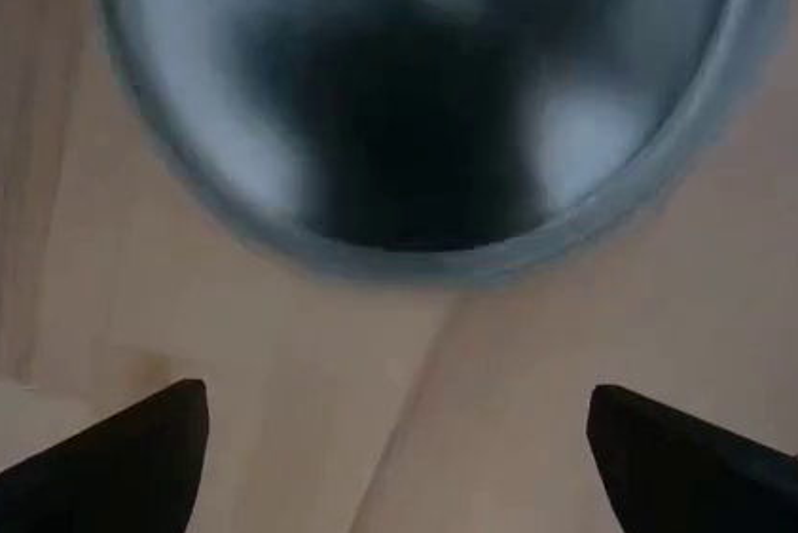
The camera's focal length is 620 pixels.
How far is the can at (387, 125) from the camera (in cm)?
16.0
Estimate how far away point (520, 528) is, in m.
0.206
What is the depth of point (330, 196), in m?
0.166
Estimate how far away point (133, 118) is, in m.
0.161
